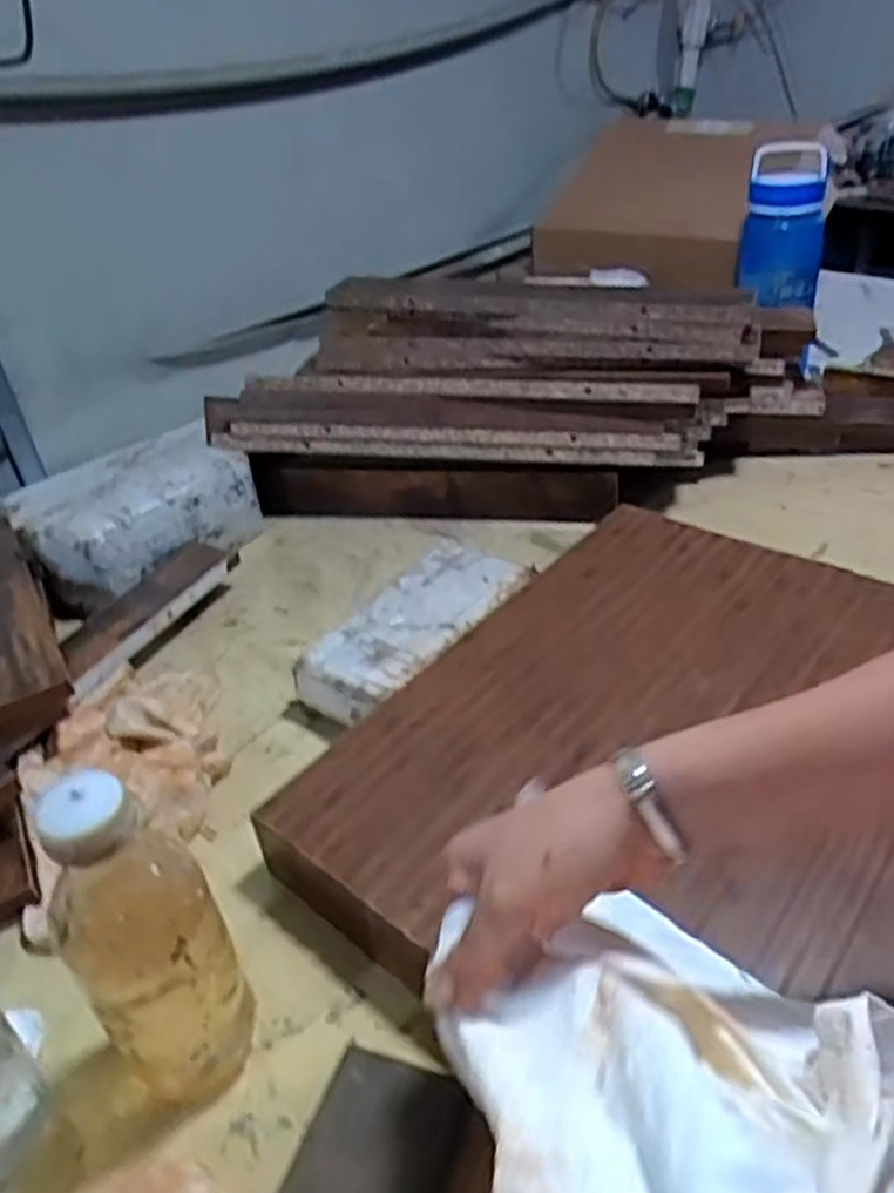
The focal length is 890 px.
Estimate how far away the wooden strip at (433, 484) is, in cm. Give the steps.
Endpoints: (254, 484), (618, 495)
True size: about 39.9 cm
Size in the image = sqrt((618 - 254)^2 + (495 - 484)^2) = 364 px
Depth = focal length * true size / size in the image = 890 * 39.9 / 364 = 97.6 cm
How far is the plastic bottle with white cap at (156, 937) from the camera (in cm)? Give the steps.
Endpoints: (53, 785), (233, 1083)
True size: about 17.4 cm
Size in the image = sqrt((233 - 53)^2 + (1083 - 785)^2) = 348 px
Depth = focal length * true size / size in the image = 890 * 17.4 / 348 = 44.5 cm
